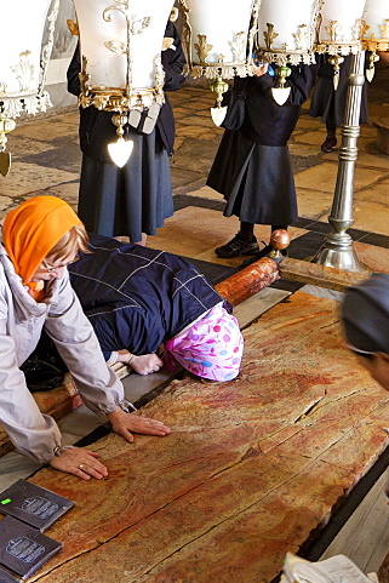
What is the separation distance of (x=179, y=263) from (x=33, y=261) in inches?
31.7

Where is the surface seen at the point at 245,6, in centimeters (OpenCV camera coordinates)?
(10, -54, 146)

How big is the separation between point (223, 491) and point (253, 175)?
8.73 ft

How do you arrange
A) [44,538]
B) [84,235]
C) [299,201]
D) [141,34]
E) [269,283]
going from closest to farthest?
1. [141,34]
2. [44,538]
3. [84,235]
4. [269,283]
5. [299,201]

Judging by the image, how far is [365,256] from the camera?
464cm

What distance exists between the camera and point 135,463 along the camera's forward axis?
210 centimetres

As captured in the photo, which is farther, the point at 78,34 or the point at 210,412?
the point at 210,412

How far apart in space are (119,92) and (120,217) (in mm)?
2437

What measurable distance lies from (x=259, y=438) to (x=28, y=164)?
470 centimetres

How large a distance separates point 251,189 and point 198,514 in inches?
109

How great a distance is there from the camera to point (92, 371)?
88.6 inches

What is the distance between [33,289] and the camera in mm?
2152

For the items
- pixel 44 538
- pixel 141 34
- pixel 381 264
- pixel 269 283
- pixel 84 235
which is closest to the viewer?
pixel 141 34

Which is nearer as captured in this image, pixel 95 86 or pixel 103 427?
pixel 95 86

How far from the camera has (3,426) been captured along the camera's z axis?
2.13 metres

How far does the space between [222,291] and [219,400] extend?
28.9 inches

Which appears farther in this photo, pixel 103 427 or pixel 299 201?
pixel 299 201

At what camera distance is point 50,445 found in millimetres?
2094

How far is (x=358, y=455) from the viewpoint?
2.20 meters

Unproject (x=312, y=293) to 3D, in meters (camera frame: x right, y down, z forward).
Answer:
(0.46, 0.00, 3.21)

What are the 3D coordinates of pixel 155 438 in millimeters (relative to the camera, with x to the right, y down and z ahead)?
(-110, 396, 2232)

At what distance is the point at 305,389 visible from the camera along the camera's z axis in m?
2.51

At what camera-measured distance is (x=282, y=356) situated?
8.90 ft
